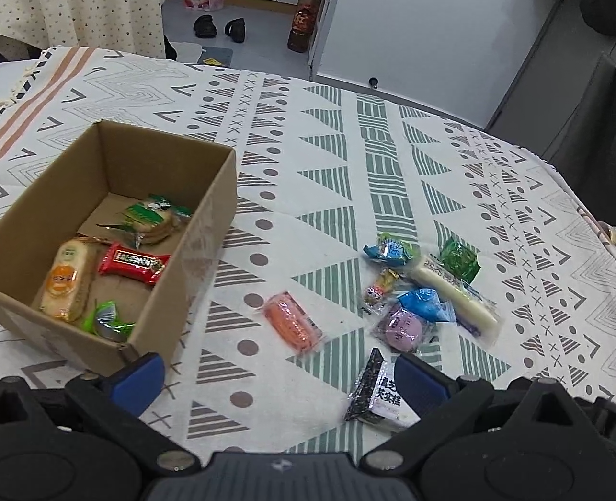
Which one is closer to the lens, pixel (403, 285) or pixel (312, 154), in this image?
Pixel (403, 285).
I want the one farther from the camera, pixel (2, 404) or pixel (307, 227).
Pixel (307, 227).
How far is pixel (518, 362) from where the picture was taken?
0.353 metres.
